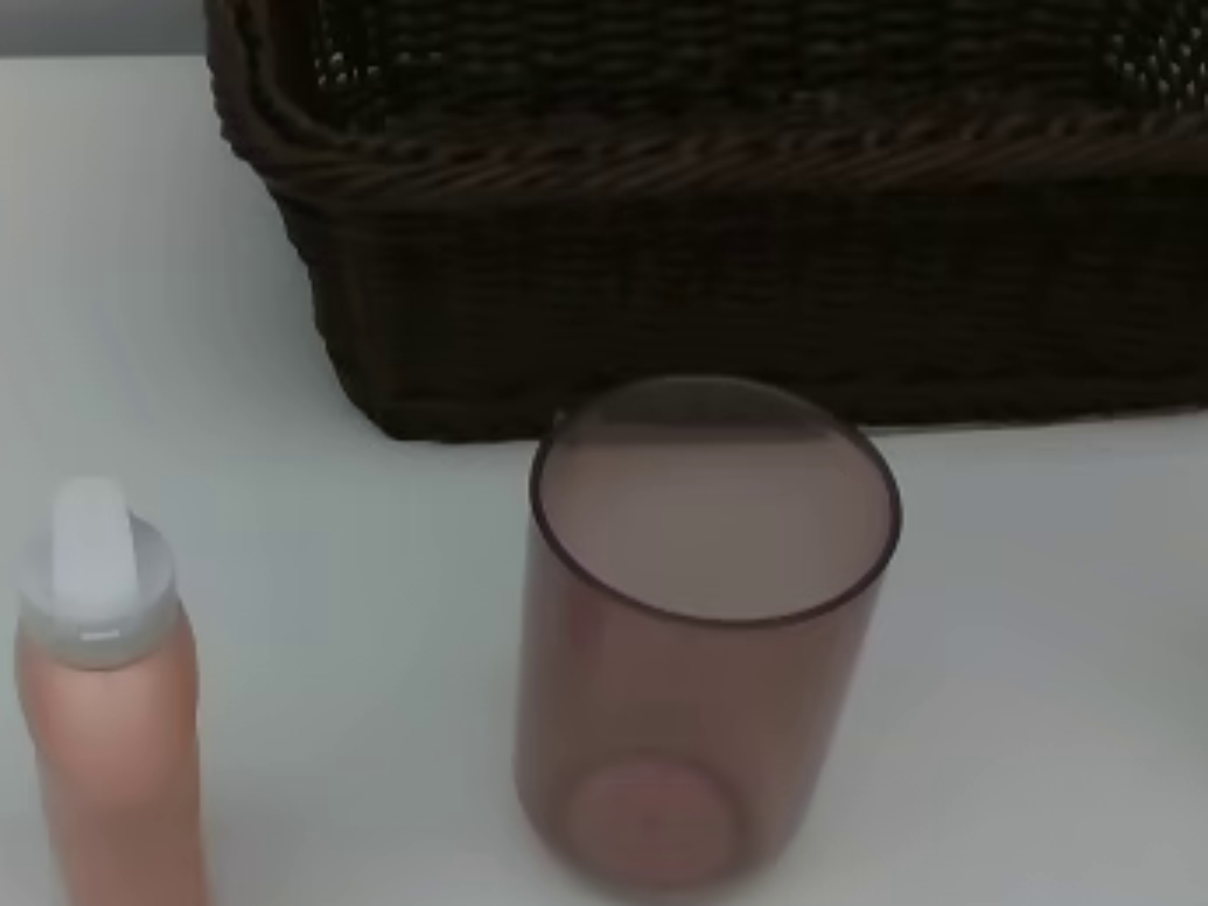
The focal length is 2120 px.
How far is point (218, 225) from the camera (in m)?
0.616
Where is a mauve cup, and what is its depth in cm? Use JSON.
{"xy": [695, 638], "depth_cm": 38.3}
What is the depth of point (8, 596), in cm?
52.1
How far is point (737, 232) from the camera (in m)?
0.487
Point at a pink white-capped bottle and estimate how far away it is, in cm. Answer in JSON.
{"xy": [117, 781], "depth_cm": 38.3}
